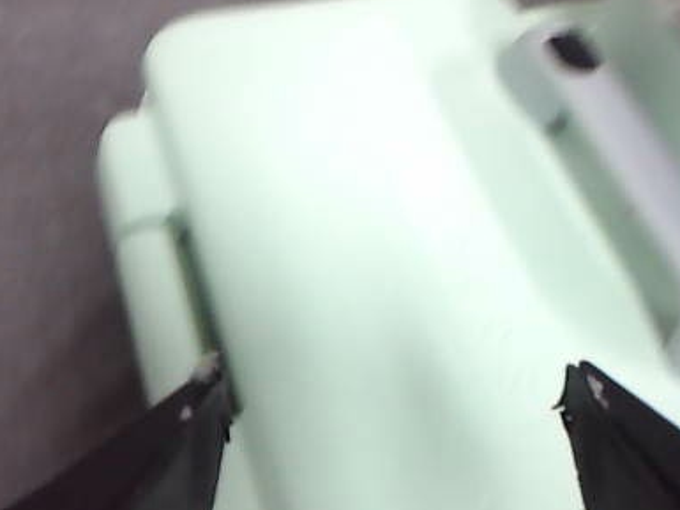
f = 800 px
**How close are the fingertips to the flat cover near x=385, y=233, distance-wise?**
15.5 centimeters in a straight line.

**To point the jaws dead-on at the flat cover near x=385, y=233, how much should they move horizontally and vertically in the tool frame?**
It's 0.5 centimeters to the left and 3.8 centimeters down in the gripper's frame.

